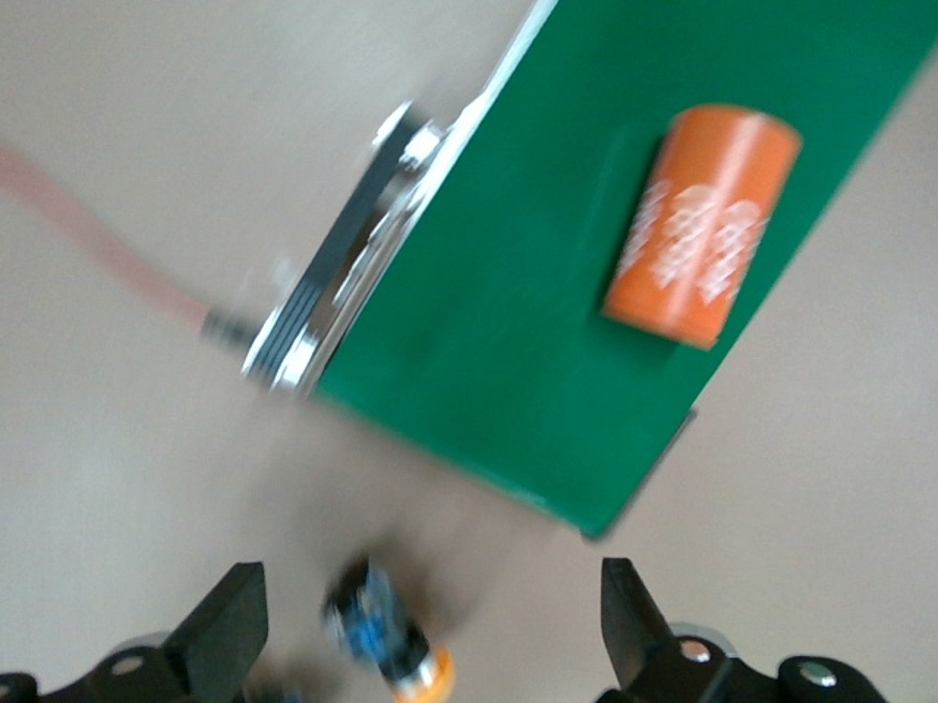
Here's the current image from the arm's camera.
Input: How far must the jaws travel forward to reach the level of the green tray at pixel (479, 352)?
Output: I'd say 7.6 centimeters.
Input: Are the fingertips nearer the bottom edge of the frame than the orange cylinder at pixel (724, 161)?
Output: Yes.
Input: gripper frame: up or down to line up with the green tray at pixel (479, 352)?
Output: In the gripper's own frame, pointing straight at the green tray at pixel (479, 352) requires the gripper to move up.
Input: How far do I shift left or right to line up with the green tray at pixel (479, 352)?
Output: About 1.3 centimeters to the right, I think.
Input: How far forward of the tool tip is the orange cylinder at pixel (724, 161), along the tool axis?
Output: Roughly 5.7 centimeters ahead of the tips.
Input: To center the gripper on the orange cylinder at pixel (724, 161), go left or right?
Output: Right.
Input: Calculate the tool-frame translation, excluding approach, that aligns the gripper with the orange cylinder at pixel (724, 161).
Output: Move 10.3 centimeters to the right and 13.1 centimeters up.
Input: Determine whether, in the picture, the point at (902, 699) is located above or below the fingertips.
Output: The point at (902, 699) appears below the fingertips in the picture.
